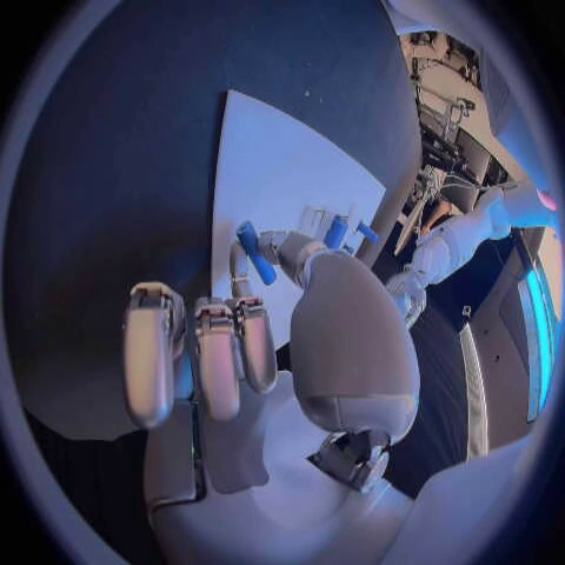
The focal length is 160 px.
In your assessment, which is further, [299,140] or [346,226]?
[346,226]

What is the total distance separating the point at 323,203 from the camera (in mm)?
191

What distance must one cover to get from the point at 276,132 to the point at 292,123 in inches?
0.72

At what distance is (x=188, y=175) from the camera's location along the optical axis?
88 mm

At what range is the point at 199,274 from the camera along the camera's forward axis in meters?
0.136

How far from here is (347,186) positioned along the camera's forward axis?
0.681 ft

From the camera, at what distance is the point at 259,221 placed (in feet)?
0.477

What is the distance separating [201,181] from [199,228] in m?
0.030

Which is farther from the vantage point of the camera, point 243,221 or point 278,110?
point 243,221

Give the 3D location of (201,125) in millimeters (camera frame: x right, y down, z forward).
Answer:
(-48, -79, 75)

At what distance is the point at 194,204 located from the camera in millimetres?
101

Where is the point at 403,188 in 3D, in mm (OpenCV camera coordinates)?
(451, -270, 430)

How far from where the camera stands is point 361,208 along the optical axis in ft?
0.907

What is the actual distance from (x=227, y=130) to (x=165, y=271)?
0.099 meters

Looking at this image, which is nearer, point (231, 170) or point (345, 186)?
point (231, 170)

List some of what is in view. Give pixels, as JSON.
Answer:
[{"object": "small blue peg", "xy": [256, 251]}]

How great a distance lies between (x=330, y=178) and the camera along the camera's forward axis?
0.574 feet

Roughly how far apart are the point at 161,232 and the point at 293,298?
0.748 ft
